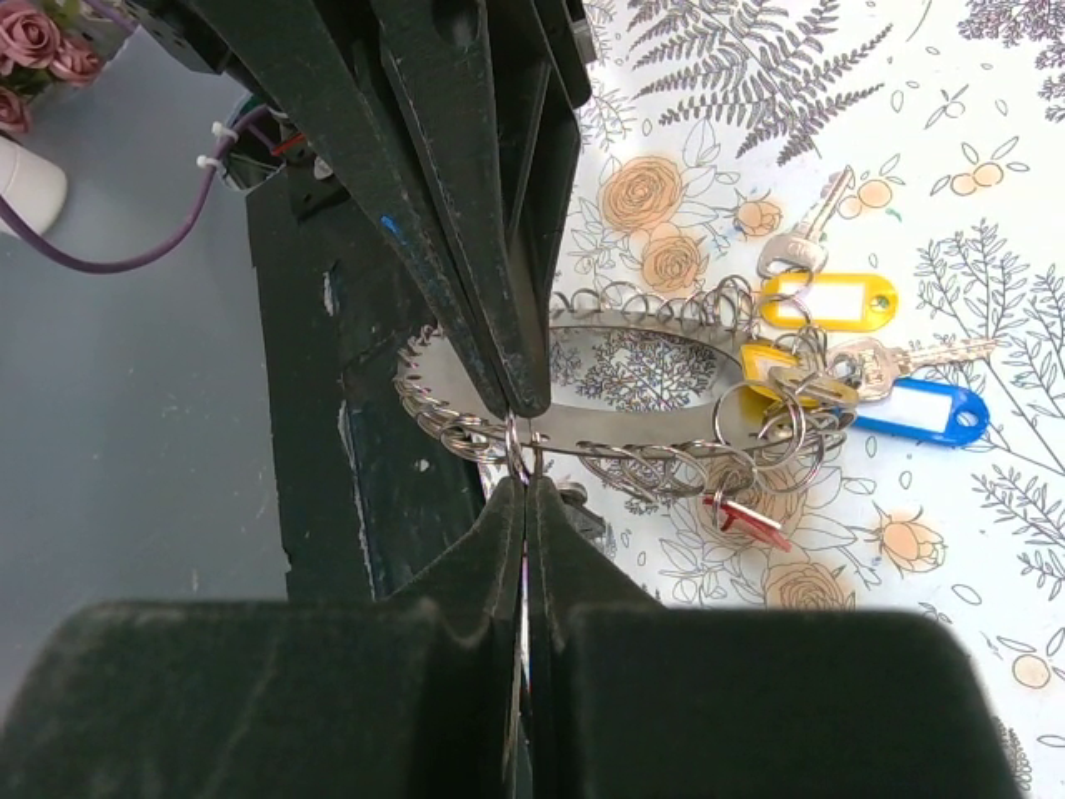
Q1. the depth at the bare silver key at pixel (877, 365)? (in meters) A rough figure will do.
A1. approx. 0.23 meters

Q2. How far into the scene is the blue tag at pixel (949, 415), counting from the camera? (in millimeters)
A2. approx. 219 millimeters

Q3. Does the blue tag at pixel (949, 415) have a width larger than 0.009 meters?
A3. yes

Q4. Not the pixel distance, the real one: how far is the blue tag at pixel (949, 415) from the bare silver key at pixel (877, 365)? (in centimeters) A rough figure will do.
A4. approx. 3 centimeters

